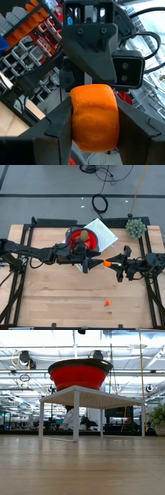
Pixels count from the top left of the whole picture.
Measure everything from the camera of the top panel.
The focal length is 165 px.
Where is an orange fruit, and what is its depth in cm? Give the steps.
Location: (95, 115)
Edges: (93, 84), (97, 152)
Size in pixels = √((97 - 93)² + (152 - 84)²) = 68 px
Real size ≈ 3.8 cm
Distance = focal length · real size / size in pixels = 165 · 3.8 / 68 = 9.2 cm
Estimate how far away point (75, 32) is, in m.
0.17
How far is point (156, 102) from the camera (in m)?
5.52
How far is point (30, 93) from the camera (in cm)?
65.9
